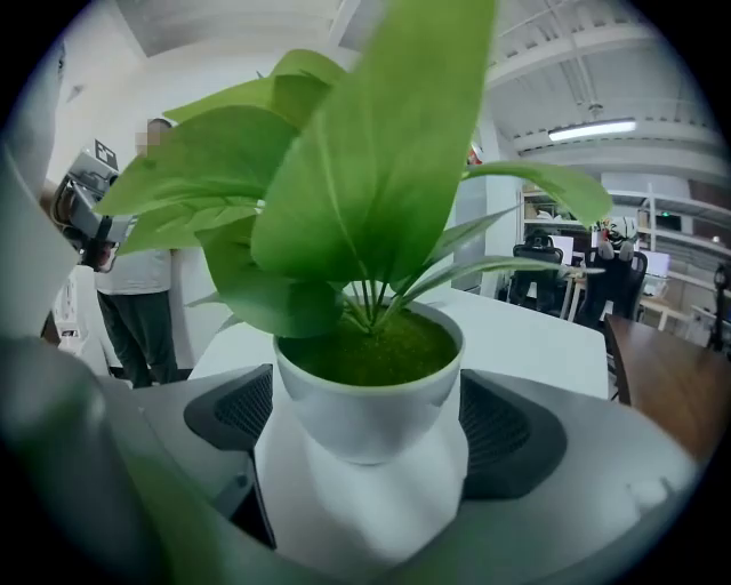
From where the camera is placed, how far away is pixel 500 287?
2026mm

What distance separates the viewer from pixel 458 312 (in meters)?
0.299

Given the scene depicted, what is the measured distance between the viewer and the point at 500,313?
0.947 ft

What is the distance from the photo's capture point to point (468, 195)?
2.337ft

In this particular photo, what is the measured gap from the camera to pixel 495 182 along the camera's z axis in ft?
4.765

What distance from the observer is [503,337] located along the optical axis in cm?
20.3

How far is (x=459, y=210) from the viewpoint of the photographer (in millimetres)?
688

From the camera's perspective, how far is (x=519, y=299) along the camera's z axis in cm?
142.0

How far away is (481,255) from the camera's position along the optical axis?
0.887 meters

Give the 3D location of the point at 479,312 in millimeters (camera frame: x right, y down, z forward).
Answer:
(224, 43, 296)
